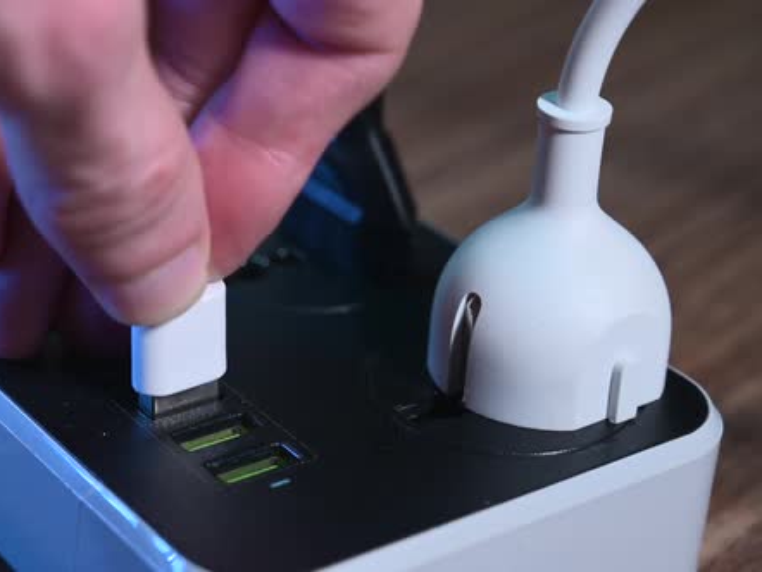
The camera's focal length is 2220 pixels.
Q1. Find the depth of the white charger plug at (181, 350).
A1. The camera sees the white charger plug at (181, 350) at a depth of 36.6 cm.

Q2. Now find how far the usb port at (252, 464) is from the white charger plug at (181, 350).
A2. As the crow flies, the white charger plug at (181, 350) to the usb port at (252, 464) is 2.2 cm.

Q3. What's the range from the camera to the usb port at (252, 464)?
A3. The usb port at (252, 464) is at a depth of 36.4 cm.

